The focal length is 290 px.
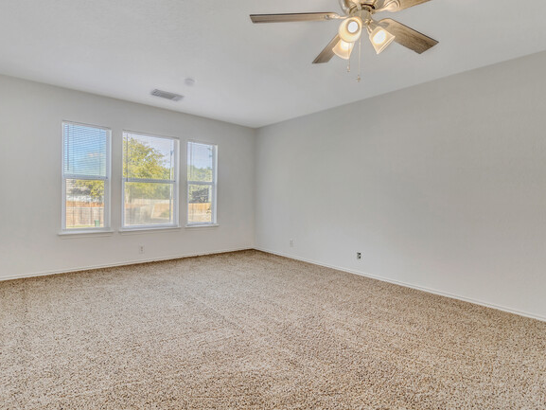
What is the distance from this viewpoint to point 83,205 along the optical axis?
4022 millimetres

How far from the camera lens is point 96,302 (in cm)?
290

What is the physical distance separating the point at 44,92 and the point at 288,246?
14.1 feet

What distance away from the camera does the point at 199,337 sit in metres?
2.26

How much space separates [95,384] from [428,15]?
3.42m

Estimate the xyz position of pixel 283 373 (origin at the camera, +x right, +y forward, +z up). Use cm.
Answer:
(6, 183, -107)

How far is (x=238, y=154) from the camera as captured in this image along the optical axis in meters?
5.75

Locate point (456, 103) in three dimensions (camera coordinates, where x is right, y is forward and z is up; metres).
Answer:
(2.08, 3.32, 1.15)

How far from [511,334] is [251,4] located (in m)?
3.39

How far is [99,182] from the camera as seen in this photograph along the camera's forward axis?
4.14m

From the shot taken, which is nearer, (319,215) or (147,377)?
(147,377)

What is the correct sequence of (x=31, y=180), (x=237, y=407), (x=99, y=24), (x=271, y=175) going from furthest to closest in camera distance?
(x=271, y=175)
(x=31, y=180)
(x=99, y=24)
(x=237, y=407)

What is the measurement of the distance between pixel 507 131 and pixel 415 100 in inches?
41.3

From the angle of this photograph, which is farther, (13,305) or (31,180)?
(31,180)

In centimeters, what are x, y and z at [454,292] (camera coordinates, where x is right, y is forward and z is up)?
(207, 334, -100)

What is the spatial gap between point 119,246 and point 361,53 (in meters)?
4.14

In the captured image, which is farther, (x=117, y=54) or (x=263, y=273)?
(x=263, y=273)

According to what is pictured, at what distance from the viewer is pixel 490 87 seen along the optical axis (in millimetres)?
3098

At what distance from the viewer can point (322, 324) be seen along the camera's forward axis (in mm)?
2565

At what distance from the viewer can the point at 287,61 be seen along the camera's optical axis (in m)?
2.98

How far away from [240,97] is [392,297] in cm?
326

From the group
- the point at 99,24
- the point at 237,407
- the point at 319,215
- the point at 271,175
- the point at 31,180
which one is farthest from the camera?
the point at 271,175

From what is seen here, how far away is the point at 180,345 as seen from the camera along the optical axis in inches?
84.1
